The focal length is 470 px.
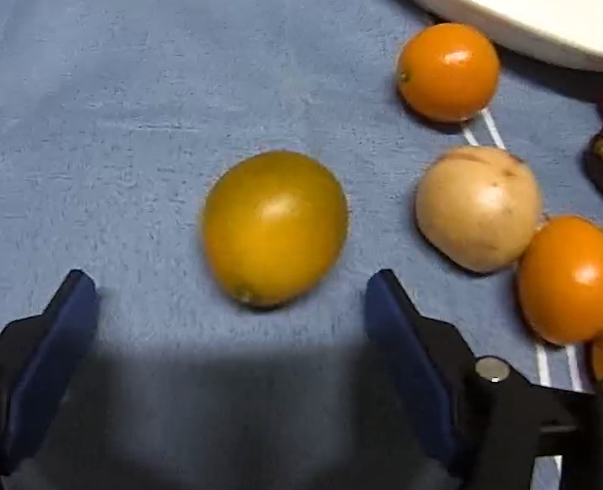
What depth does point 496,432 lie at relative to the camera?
69 mm

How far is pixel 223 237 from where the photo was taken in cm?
11.1

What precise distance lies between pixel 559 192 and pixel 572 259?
0.060 metres

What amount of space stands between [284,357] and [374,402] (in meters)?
0.028

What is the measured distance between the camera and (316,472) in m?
0.113

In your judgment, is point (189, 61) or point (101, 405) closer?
point (101, 405)

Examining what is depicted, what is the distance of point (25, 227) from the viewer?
0.131 m

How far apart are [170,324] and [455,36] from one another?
0.133 metres

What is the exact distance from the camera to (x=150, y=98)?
158mm

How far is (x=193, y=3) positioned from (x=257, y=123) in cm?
7.7

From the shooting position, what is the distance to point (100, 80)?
159 millimetres

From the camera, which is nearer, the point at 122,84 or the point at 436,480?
the point at 436,480

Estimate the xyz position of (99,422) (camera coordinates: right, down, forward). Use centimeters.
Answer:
(-5.1, 5.0, 11.1)

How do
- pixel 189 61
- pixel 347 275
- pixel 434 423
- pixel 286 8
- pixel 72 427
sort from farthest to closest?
pixel 286 8
pixel 189 61
pixel 347 275
pixel 72 427
pixel 434 423

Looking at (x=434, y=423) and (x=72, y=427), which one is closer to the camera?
(x=434, y=423)

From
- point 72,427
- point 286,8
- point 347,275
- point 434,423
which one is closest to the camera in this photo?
point 434,423

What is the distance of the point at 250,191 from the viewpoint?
111 millimetres

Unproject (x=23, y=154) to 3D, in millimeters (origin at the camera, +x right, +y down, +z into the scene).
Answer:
(-97, -29, 141)

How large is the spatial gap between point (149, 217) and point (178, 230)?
10mm

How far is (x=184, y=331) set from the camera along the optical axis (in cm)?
12.5

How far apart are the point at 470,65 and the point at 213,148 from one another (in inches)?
3.72

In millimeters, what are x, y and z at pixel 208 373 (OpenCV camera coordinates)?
(-24, 35, 121)

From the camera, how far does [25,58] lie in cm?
15.9
